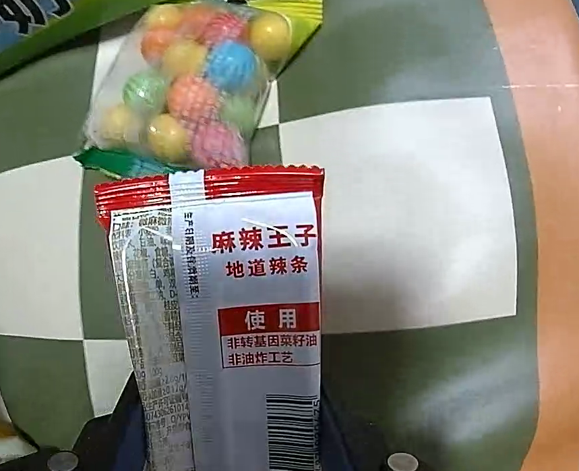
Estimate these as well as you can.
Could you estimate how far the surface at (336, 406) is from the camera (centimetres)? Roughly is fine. 10 centimetres.
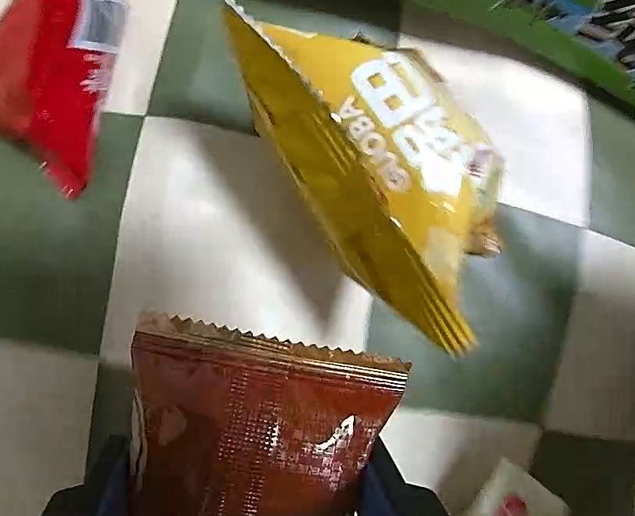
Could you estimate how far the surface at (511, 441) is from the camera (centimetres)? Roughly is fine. 14 centimetres.
